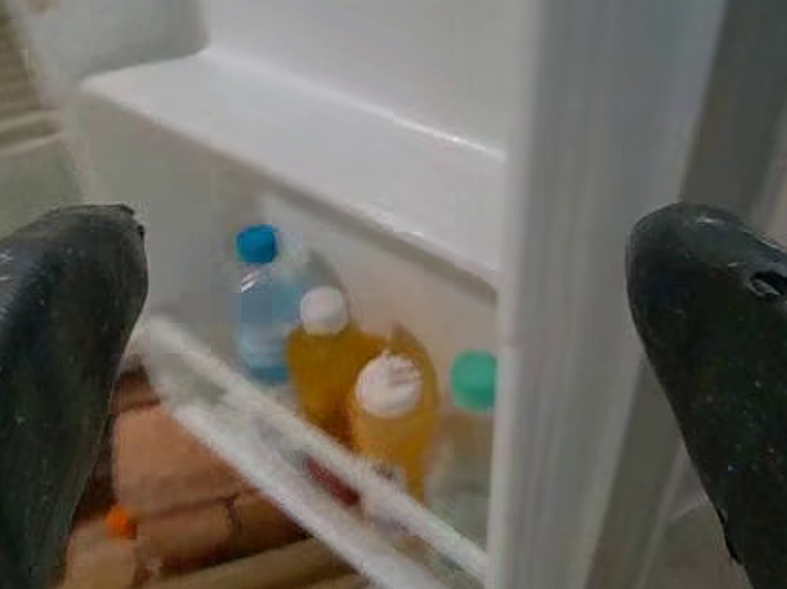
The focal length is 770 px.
After turning this image a quarter turn clockwise, is the green cap located at (474,371) above or below the small bottle located at (329,348)?
Below

Would moving the gripper leftward in the image take it from the blue cap located at (253,240) toward the white cap located at (390,380)?
No

In the camera image, which way does the gripper travel when it goes straight from the blue cap located at (253,240) over to the white cap located at (390,380): left or right?
Right

If the green cap located at (474,371) were knocked directly away from the small bottle located at (329,348), would it slide toward the right or left edge of the picture?
Right

With scissors working up from the picture's bottom, which of the white cap located at (390,380) or the blue cap located at (253,240) do they reach first?
The white cap

